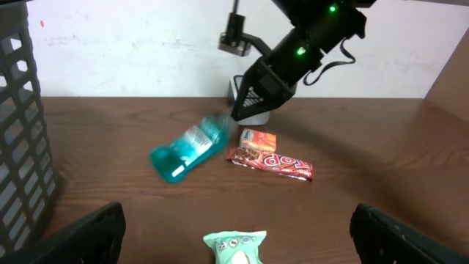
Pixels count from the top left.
<question>longest dimension the red-orange candy wrapper located at (262, 160)
(A) 0.277 meters
(B) 0.168 meters
(C) 0.102 meters</question>
<answer>(B) 0.168 meters</answer>
<question>Next: overall length of the small orange packet located at (258, 140).
(A) 0.077 meters
(B) 0.147 meters
(C) 0.280 meters</question>
<answer>(A) 0.077 meters</answer>
<question>The teal packet located at (176, 157) or the small orange packet located at (258, 140), which one's closer?
(A) the teal packet
(B) the small orange packet</question>
<answer>(A) the teal packet</answer>
